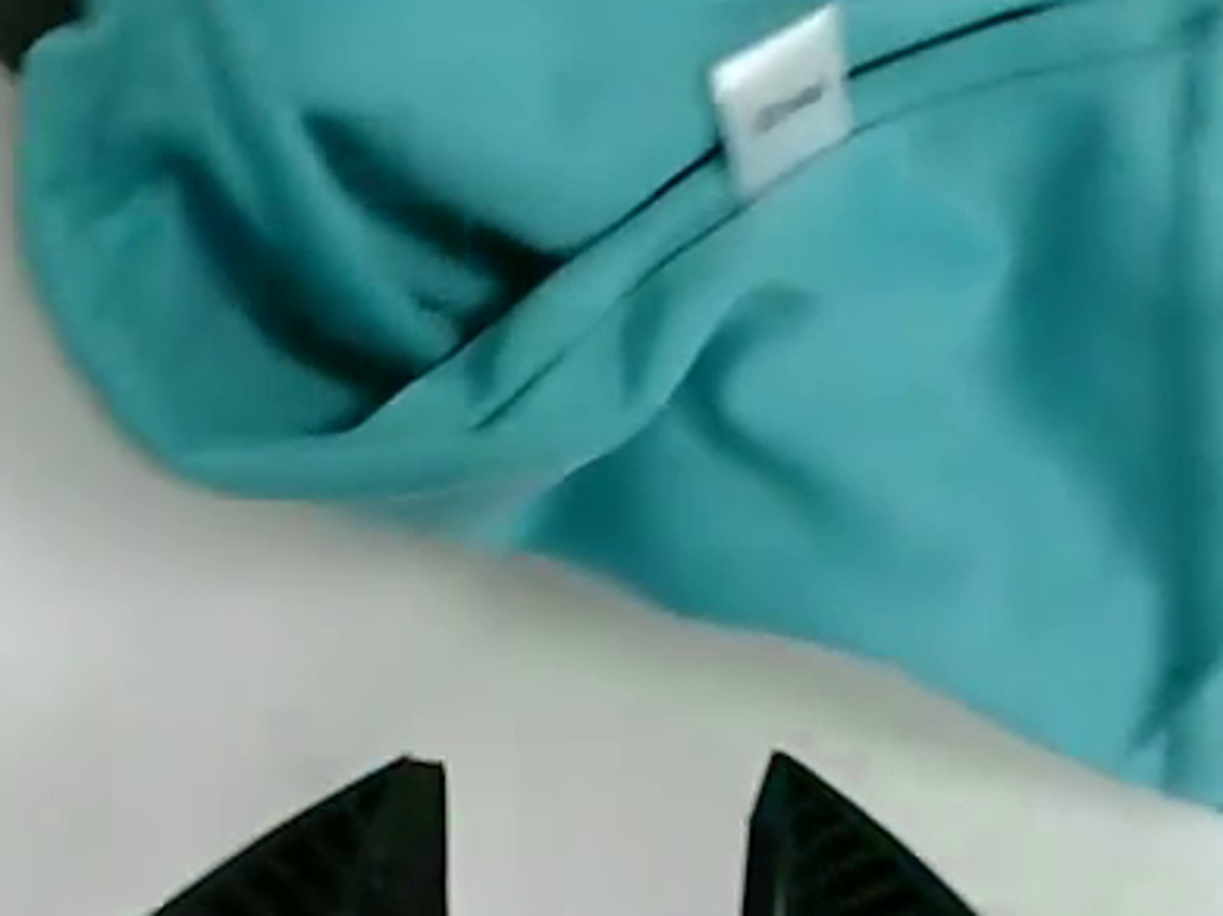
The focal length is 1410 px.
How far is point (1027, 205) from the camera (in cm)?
14.4
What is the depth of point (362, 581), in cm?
21.0
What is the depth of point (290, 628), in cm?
21.4
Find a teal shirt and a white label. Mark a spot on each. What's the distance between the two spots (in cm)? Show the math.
Teal shirt: pixel (1089, 403), depth ≈ 14.8 cm
White label: pixel (782, 89), depth ≈ 13.9 cm
Difference across the image ≈ 4.5 cm
Depth difference = 14.8 − 13.9 = 0.9 cm
Distance = √(difference across the image² + depth difference²) = √(4.5² + 0.9²) = 4.6 cm
